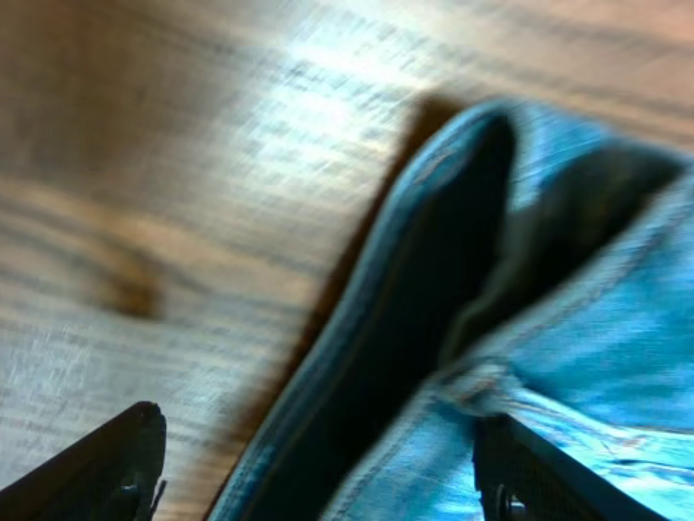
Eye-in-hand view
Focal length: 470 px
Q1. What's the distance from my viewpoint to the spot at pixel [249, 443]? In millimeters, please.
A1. 132 millimeters

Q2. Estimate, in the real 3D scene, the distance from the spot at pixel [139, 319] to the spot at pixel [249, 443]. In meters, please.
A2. 0.049 meters

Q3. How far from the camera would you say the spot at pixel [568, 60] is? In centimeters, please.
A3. 12.0 centimeters

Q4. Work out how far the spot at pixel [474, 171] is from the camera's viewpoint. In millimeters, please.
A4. 123 millimeters

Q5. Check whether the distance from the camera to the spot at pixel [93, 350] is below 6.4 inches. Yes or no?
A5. yes

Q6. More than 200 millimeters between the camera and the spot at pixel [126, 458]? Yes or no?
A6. no

